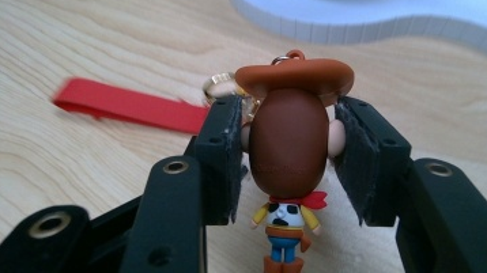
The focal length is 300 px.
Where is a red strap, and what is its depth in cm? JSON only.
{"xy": [91, 98], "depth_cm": 16.1}
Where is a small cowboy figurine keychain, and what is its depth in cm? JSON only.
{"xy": [291, 137], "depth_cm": 7.6}
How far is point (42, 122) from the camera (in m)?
0.168
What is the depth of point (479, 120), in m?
0.146
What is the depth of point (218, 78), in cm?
17.1
